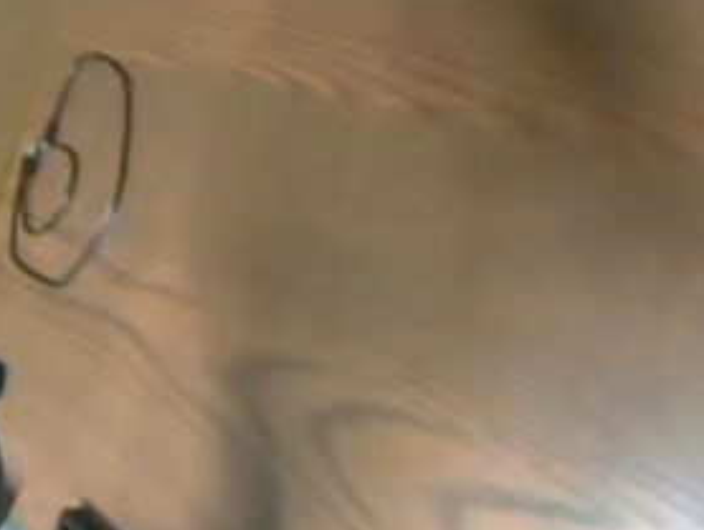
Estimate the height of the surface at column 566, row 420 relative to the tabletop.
0 mm
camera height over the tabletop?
401 mm
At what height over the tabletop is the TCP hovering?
325 mm
